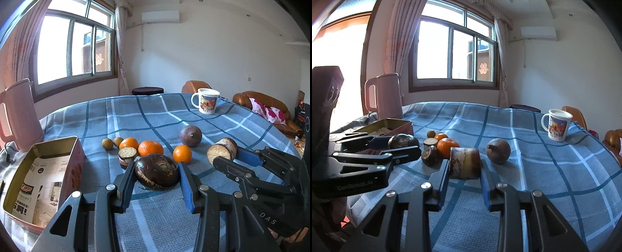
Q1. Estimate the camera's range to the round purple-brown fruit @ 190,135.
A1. 230 mm

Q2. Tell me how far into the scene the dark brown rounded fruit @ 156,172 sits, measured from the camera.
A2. 94 mm

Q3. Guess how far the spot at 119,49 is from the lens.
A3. 1825 mm

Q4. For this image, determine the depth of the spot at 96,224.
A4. 42 mm

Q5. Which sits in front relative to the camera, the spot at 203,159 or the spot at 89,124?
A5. the spot at 203,159

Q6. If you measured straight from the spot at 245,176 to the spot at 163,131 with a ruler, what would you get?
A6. 256 mm

